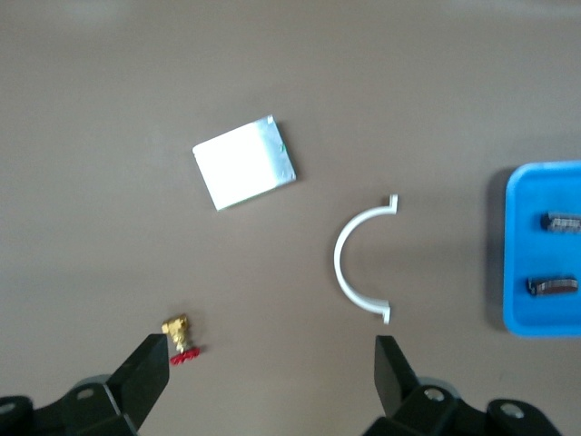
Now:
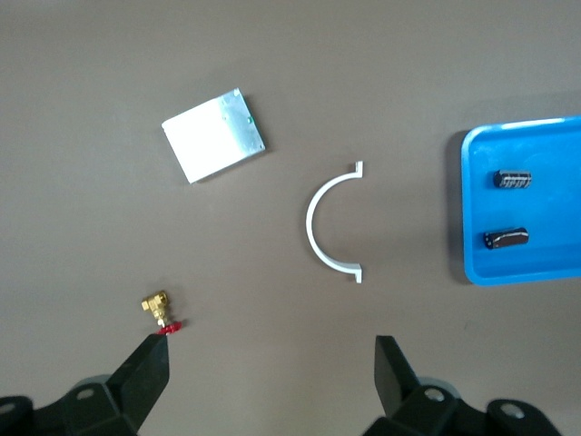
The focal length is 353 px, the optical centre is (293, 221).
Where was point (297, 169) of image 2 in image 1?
[328, 199]
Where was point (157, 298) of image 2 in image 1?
[177, 322]
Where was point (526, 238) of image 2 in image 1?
[576, 287]
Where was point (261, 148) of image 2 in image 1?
[292, 177]
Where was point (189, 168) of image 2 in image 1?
[216, 195]
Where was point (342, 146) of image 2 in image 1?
[377, 178]
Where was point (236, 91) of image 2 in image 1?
[269, 118]
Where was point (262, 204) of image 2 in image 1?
[290, 234]
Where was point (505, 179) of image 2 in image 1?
[554, 221]
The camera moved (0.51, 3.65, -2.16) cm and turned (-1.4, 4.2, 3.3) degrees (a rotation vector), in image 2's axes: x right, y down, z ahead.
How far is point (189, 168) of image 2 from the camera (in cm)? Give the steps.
Same point in image 1: (216, 195)
Lens distortion: small
Corrected for the turn = (216, 195) rotated by (1.4, -4.2, -3.3) degrees = (187, 191)
Shift in y = 191 − 168 = 23 px
Pixels from centre = 191 − 221 = -30 px
Depth = (focal length × move down − pixels from centre × move ahead) ÷ shift = (353 × 3.65 − (-30) × (-2.16)) ÷ 23 = (1288.45 − 64.8) ÷ 23 = 1223.65 ÷ 23 = 53.2 cm
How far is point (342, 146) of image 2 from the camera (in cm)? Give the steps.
Same point in image 1: (377, 178)
Lens distortion: small
Corrected for the turn = (377, 178) rotated by (1.4, -4.2, -3.3) degrees = (348, 166)
Shift in y = 166 − 146 = 20 px
Pixels from centre = 166 − 221 = -55 px
Depth = (focal length × move down − pixels from centre × move ahead) ÷ shift = (353 × 3.65 − (-55) × (-2.16)) ÷ 20 = (1288.45 − 118.8) ÷ 20 = 1169.65 ÷ 20 = 58.5 cm
